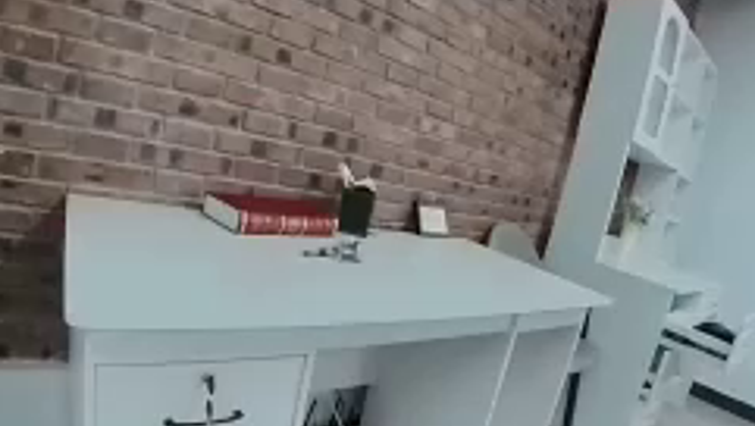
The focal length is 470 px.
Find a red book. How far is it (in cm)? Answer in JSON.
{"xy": [249, 214], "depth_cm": 91.2}
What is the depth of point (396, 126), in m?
1.37
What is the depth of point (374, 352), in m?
1.35
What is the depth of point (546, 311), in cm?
99.6
